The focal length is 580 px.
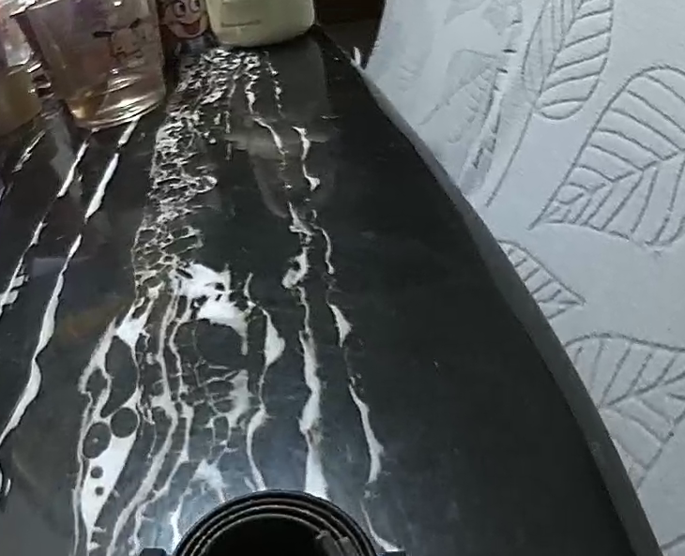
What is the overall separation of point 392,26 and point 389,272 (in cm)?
70.3

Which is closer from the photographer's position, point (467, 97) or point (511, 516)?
point (511, 516)

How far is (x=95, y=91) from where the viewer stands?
0.380 meters

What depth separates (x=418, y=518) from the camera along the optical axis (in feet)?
0.433

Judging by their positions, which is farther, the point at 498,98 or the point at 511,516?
the point at 498,98

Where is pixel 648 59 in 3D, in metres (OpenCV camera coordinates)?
(0.167, -0.128, 0.270)

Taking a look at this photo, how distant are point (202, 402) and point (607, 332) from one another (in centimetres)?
22.1

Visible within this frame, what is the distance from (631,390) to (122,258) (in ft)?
0.833

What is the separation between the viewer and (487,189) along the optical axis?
15.42 inches

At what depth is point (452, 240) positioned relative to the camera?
0.226 meters

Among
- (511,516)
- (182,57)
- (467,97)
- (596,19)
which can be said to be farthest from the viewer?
(467,97)

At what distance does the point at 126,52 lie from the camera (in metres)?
0.364

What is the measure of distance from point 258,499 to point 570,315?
0.832 ft

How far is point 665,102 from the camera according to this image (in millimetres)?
262

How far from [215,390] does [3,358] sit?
0.098 m

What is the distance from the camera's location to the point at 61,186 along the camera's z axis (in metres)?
0.321

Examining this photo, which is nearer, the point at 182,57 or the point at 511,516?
the point at 511,516

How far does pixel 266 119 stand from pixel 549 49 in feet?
0.603

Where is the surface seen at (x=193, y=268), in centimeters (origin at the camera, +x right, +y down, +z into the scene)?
(-5.9, -0.5, 22.7)

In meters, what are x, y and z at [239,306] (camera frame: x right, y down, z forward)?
(-0.037, 0.010, 0.205)

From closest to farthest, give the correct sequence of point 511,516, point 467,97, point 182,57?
1. point 511,516
2. point 182,57
3. point 467,97

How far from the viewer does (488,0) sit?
1.874 feet

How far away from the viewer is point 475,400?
16.1 centimetres
